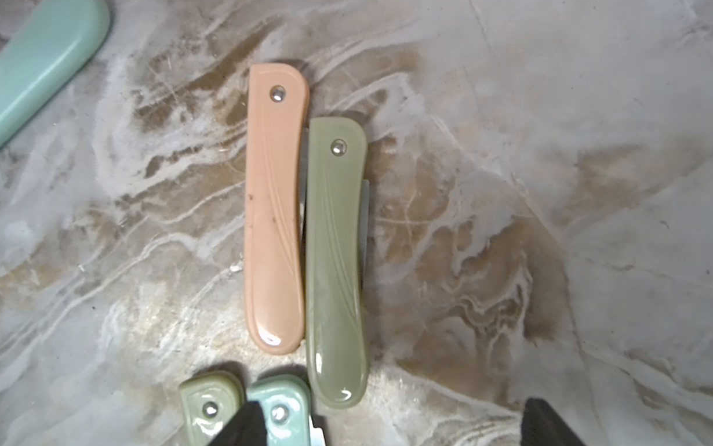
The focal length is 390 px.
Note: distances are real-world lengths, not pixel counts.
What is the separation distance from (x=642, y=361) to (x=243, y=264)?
0.512ft

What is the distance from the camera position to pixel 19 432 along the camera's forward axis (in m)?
0.174

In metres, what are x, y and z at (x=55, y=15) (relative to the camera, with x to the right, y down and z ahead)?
(-0.115, -0.075, 0.160)

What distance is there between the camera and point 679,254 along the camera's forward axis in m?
0.135

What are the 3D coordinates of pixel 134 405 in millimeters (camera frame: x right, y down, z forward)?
(-86, 66, 168)

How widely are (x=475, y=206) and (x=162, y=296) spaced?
12.6 cm

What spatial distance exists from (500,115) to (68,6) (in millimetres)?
171

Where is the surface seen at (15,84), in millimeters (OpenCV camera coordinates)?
(-131, -51, 164)

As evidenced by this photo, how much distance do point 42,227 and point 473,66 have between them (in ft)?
0.585

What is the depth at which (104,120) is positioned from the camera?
16.2 centimetres

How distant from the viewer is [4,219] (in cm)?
17.0

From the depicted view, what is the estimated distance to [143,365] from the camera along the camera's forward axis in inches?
6.56

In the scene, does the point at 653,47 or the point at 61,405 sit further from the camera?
the point at 61,405

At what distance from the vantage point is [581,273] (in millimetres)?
140

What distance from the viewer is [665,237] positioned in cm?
13.5

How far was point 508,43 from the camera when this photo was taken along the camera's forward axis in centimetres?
13.9

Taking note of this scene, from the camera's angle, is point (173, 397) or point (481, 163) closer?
point (481, 163)

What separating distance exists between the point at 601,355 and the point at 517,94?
9.7 cm

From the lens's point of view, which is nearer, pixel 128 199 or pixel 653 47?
pixel 653 47

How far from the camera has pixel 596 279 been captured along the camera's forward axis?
14.0 centimetres

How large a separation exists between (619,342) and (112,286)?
0.196 m
